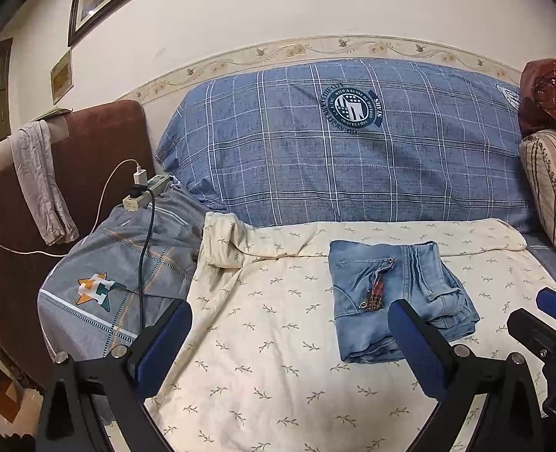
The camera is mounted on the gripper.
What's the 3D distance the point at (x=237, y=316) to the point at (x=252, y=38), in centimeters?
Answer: 92.4 centimeters
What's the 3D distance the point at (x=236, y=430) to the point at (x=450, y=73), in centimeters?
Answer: 93.7 centimeters
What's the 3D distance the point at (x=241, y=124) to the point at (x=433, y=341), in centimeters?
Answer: 63.0 centimeters
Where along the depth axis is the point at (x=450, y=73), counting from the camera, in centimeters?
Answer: 44.4 centimeters
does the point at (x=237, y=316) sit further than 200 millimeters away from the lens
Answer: Yes
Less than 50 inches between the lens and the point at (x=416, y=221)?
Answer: Yes
